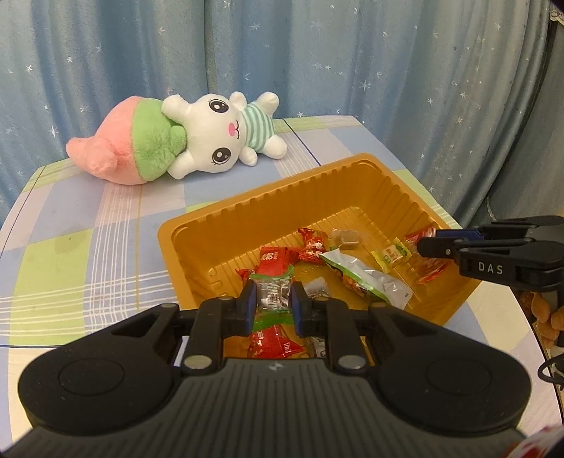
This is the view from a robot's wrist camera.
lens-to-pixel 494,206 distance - 0.922 m
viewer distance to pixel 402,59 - 0.587 m
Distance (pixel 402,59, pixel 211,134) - 0.622 m
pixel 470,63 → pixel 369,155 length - 0.827 m
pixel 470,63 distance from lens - 0.624 m
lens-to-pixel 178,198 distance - 0.363 m
